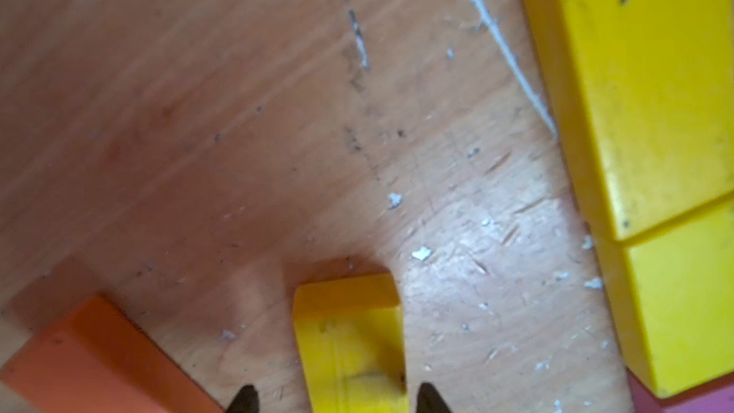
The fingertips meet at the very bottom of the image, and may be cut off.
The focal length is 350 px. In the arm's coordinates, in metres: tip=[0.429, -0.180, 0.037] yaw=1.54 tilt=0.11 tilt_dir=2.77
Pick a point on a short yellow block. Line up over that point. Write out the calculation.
Short yellow block: at (352, 372)
Spot straight below the gripper: (336, 392)
Gap right in the image ≈ 0.004 m
Gap up in the image ≈ 0.007 m
Image right, in the arm's axes = (cos(yaw), sin(yaw)) = (cos(1.54), sin(1.54)) = (0.031, 1.000)
Image up, in the arm's axes = (-sin(yaw), cos(yaw)) = (-1.000, 0.031)
Move = gap right · image right + gap up · image up = 0.004 · (0.031, 1.000) + 0.007 · (-1.000, 0.031) = (-0.007, 0.004) m
New position = tip + move = (0.429, -0.180) + (-0.007, 0.004) = (0.422, -0.176) m
Length of the move = √((-0.007)² + 0.004²) = 0.008 m
Already lined up (within 0.02 m)? 0.008 < 0.02, so yes
